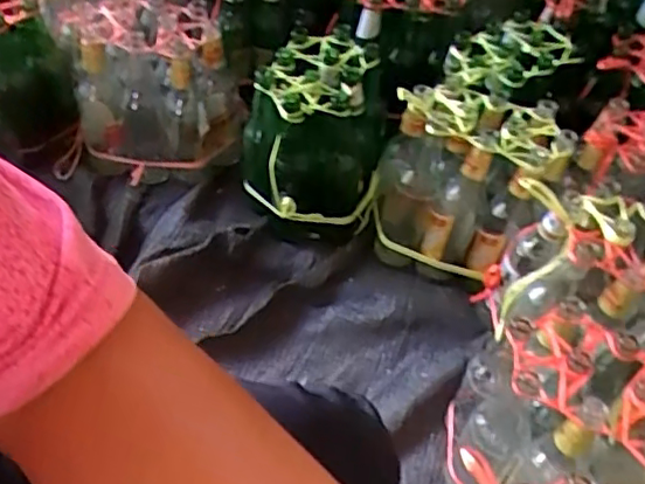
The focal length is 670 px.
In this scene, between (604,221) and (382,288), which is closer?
(604,221)

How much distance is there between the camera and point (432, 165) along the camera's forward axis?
3.364 feet

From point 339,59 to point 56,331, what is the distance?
2.731ft

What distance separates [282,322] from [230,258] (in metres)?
0.129

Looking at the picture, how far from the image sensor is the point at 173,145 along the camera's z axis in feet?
3.760

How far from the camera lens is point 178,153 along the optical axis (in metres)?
1.155

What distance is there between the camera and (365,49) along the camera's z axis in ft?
3.419

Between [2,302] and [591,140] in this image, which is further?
[591,140]

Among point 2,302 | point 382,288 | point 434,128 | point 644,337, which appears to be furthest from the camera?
point 382,288

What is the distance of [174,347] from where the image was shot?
31.5cm

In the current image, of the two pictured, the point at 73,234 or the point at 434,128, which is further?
the point at 434,128

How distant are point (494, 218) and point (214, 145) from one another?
56.5cm

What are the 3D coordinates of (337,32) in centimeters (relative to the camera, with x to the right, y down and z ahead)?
(2.3, -32.5, 104.1)

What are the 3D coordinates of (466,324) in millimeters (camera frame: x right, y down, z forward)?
(214, 122, 998)

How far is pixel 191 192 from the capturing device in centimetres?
113.8

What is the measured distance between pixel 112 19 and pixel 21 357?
88.8 cm

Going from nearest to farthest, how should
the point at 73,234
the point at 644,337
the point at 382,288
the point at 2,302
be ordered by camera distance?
1. the point at 2,302
2. the point at 73,234
3. the point at 644,337
4. the point at 382,288

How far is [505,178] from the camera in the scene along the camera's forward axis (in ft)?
3.191

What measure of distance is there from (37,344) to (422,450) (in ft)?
2.281

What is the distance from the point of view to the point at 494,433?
0.767 meters

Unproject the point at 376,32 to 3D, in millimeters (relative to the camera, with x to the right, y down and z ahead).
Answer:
(99, -381, 1224)

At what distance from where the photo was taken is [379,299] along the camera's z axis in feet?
3.380

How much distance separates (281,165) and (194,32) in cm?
28.7
